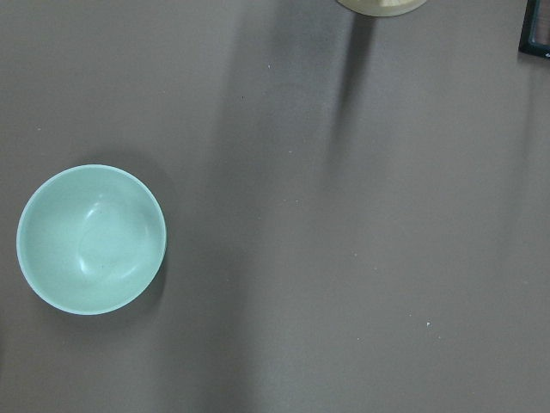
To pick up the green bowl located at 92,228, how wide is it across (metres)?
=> Approximately 0.135 m
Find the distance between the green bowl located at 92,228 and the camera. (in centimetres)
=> Approximately 40.7 cm
